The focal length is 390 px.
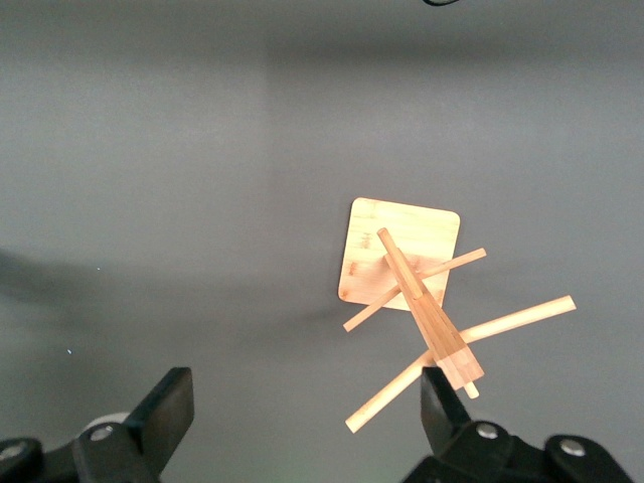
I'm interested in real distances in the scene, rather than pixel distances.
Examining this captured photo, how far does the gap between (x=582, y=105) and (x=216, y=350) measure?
0.67 meters

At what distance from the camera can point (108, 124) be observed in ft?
1.90

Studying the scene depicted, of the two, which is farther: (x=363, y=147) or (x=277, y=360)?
(x=277, y=360)

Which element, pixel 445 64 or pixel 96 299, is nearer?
pixel 445 64

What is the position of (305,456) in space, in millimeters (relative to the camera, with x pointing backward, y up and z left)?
(-666, -368, 34)

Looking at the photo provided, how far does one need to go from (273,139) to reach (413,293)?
1.079 feet

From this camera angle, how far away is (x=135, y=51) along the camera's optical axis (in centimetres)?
55.9

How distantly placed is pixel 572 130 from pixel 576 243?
0.17 metres

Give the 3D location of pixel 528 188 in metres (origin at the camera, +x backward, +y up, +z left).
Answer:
(-0.578, 0.081, -0.304)

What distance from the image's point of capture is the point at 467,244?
0.59 meters

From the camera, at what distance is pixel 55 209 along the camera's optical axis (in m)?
0.60

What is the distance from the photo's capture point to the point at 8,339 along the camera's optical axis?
0.64 meters

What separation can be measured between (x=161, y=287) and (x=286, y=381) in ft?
0.83

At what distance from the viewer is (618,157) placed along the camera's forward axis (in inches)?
22.28

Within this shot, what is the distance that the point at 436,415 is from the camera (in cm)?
12.8

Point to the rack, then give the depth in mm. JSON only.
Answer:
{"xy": [403, 267], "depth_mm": 370}

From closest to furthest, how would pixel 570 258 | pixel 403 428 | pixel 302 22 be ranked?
1. pixel 302 22
2. pixel 570 258
3. pixel 403 428

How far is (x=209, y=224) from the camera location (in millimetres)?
601
